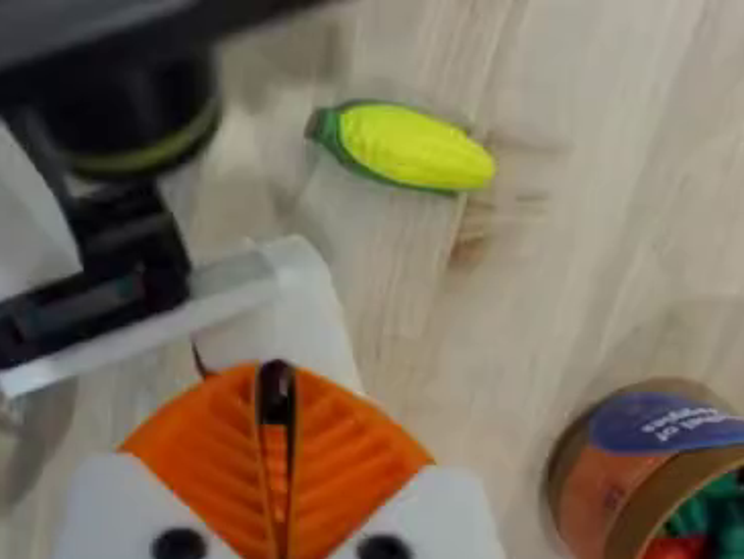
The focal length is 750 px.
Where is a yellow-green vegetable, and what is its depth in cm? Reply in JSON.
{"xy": [388, 141], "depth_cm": 34.0}
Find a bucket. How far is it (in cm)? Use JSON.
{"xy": [655, 441], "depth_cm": 39.2}
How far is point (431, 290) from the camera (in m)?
0.403
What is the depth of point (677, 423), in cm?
39.6
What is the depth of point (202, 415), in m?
0.149
